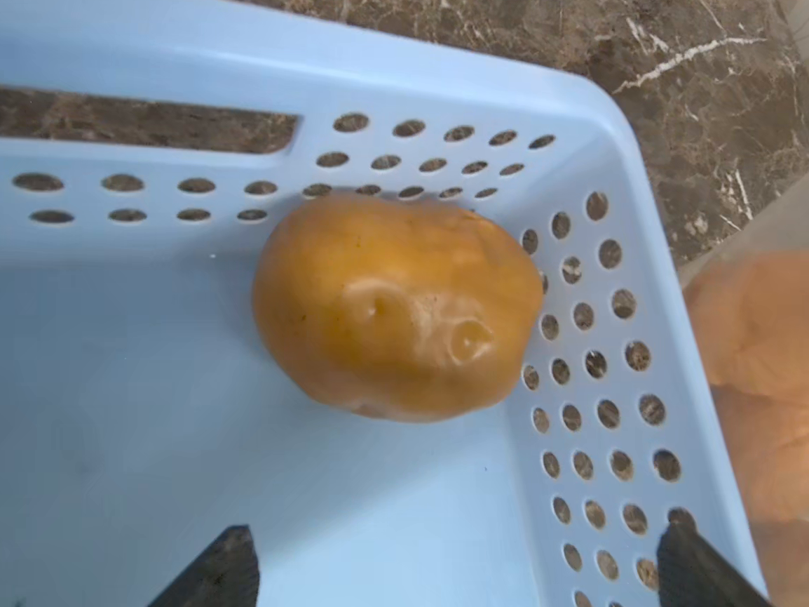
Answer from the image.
Which vertical edge of the picture, right or left, is furthest from the blue basket seen at (45, 408)?
Options: left | right
right
Compared with panning right, does panning the camera left carry less or more chance of the blue basket seen at (45, 408) blocking the middle of the view?
Options: less | more
more
